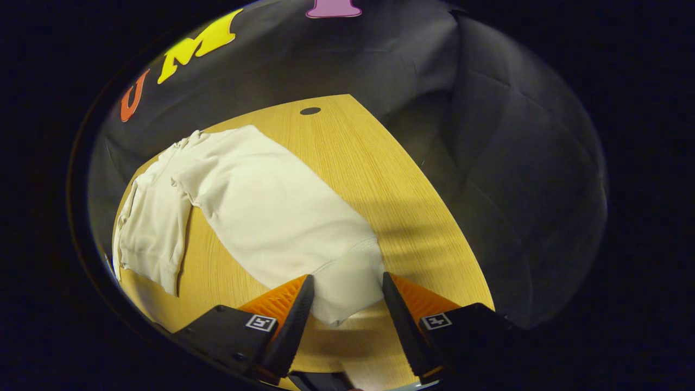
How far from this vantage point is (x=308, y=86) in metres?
0.445

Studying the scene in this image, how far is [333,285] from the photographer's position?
0.446ft

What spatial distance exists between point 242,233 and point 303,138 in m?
0.225

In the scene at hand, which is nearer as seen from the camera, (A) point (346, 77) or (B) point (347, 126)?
(B) point (347, 126)

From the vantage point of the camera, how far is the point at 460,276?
0.139 metres

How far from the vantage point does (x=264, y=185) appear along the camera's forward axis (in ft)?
0.714

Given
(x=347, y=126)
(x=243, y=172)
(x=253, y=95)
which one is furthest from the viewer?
(x=253, y=95)

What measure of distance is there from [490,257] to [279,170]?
2.212 feet

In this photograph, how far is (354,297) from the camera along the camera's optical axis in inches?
5.05

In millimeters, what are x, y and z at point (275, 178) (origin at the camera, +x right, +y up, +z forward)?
(-102, 33, 225)

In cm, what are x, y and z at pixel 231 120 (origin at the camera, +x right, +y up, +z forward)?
(-40.8, 31.3, 44.0)

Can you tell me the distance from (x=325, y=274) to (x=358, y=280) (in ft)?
0.098

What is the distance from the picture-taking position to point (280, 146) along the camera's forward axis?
277 mm

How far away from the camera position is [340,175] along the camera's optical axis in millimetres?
236

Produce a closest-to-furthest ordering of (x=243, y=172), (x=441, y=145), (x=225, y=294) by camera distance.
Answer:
(x=225, y=294)
(x=243, y=172)
(x=441, y=145)

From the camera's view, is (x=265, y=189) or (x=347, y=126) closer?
(x=265, y=189)

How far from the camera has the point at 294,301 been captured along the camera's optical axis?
0.309ft

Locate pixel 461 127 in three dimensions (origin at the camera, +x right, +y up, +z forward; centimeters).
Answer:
(38.1, 27.7, 44.8)

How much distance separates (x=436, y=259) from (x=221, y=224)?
26.3cm

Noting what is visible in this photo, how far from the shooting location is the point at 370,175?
0.771ft

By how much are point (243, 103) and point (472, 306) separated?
71.7 centimetres

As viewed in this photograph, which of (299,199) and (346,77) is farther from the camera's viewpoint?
(346,77)

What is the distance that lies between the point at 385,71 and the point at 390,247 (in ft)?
1.892
